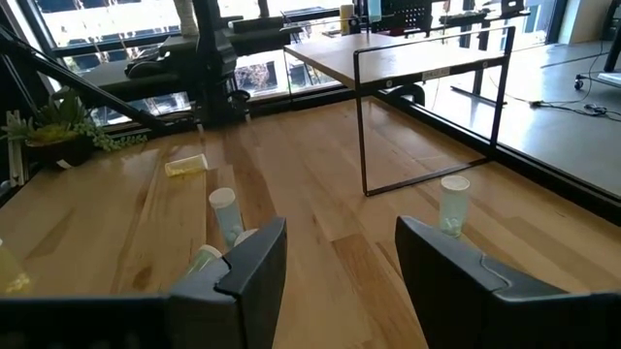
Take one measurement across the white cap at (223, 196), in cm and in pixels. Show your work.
Physical size ≈ 2.6 cm
Edges: (211, 203), (233, 192)
Apparent size = √((233 - 211)² + (203 - 192)²) = 25 px
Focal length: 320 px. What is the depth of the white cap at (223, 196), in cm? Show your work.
Depth = focal length × physical size / apparent size = 320 × 2.6 / 25 = 33.3 cm
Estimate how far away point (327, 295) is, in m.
0.283
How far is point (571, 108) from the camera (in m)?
2.679
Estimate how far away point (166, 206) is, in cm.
43.9
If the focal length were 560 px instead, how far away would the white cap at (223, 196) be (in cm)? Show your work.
Depth = focal length × physical size / apparent size = 560 × 2.6 / 25 = 58.2 cm
